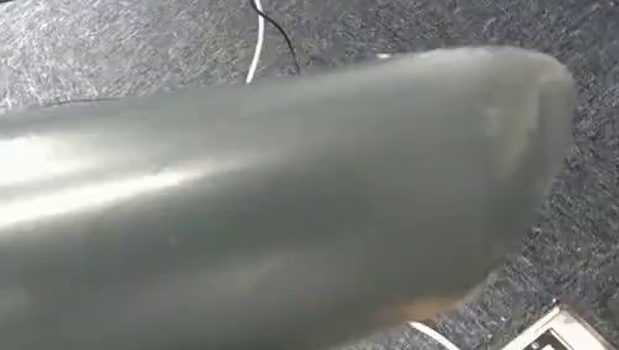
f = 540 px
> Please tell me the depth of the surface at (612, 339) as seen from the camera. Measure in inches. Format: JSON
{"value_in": 24}
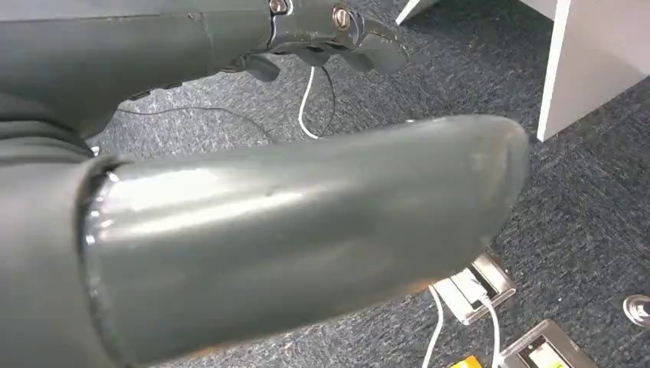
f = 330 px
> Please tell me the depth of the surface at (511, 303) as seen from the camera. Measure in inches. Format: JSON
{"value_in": 23}
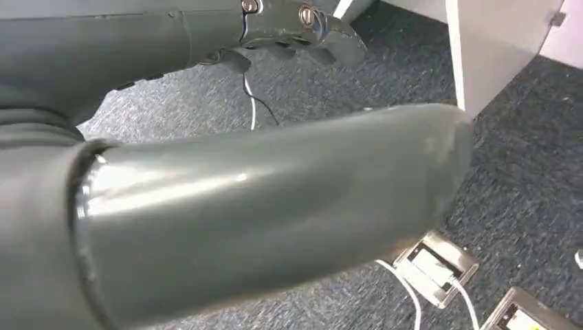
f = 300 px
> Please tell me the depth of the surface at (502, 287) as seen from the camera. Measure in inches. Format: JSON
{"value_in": 22}
